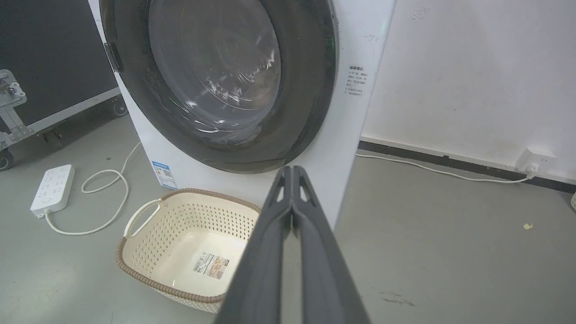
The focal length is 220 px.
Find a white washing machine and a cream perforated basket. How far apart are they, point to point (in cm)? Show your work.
White washing machine: pixel (245, 73), depth ≈ 45.8 cm
Cream perforated basket: pixel (178, 253), depth ≈ 59.7 cm
Offset across the image ≈ 48.6 cm
Depth offset = 59.7 - 45.8 = 13.9 cm
Distance = sqrt(offset across the image^2 + depth offset^2) = sqrt(48.6^2 + 13.9^2) = 50.5 cm
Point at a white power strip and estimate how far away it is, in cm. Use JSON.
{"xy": [51, 198], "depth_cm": 70.8}
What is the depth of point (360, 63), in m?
0.337
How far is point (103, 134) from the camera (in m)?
1.087
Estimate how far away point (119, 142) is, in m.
1.031
